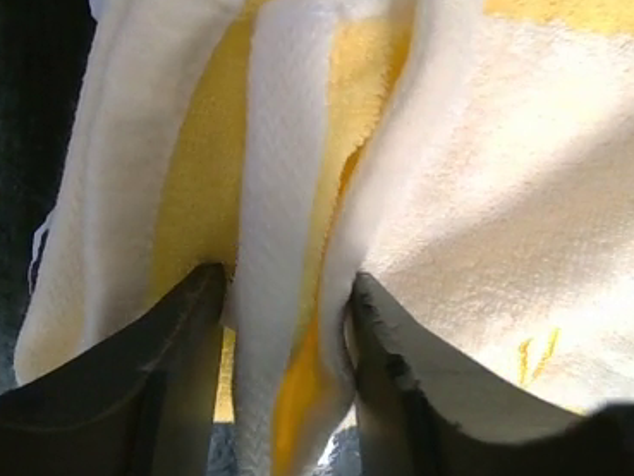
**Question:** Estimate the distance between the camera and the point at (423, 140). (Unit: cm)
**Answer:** 13.5 centimeters.

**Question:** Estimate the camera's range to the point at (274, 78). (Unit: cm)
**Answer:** 11.5 centimeters.

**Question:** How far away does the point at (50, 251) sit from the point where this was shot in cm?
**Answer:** 13.1 centimeters.

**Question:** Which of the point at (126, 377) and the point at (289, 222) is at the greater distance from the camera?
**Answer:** The point at (289, 222).

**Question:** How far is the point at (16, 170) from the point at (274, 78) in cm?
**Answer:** 5.3 centimeters.

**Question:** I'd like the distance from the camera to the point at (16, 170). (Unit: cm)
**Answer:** 12.4 centimeters.

